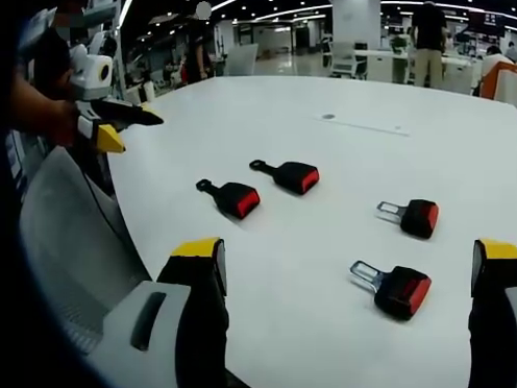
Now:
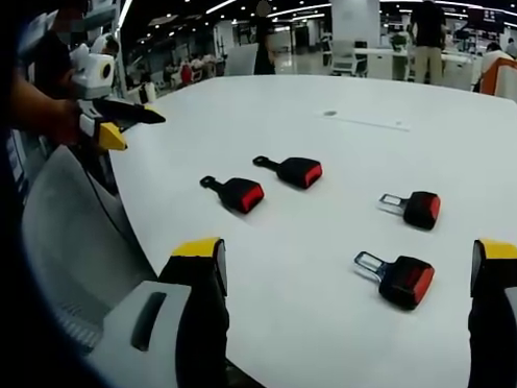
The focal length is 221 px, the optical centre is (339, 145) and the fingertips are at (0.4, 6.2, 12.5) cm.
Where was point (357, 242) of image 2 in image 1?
[353, 250]
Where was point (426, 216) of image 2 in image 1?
[424, 225]
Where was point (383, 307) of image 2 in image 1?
[378, 317]
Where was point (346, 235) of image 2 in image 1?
[343, 242]
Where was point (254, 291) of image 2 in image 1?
[251, 295]
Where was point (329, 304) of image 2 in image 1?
[325, 312]
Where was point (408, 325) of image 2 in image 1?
[403, 335]
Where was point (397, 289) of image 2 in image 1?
[393, 301]
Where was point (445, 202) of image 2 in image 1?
[443, 211]
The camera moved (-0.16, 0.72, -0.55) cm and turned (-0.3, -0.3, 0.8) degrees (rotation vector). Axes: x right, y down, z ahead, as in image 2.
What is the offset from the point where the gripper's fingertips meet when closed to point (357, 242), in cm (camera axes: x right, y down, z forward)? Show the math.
Match in image 1: (353, 250)
Lens distortion: small
With the camera's turn undone = (353, 250) rotated by (0.3, 0.3, -0.8) degrees = (356, 248)
Disparity in y = 248 - 242 = 6 px, too small to triangulate
Depth by eye ≈ 26.6 cm
Right of the camera ≈ 2.2 cm
Down from the camera ≈ 12.5 cm
From the fingertips = (right, down, depth) - fingertips = (2.2, 12.5, 26.6) - (0.4, 6.2, 12.5) = (1.8, 6.3, 14.1) cm
Between the fingers? no
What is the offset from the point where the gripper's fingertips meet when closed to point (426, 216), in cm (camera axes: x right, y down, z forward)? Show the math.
Match in image 1: (424, 225)
Lens distortion: too large to triangulate
Depth by eye ≈ 27.0 cm
Right of the camera ≈ 11.7 cm
Down from the camera ≈ 9.5 cm
From the fingertips = (right, down, depth) - fingertips = (11.7, 9.5, 27.0) - (0.4, 6.2, 12.5) = (11.3, 3.3, 14.5) cm
Between the fingers? no
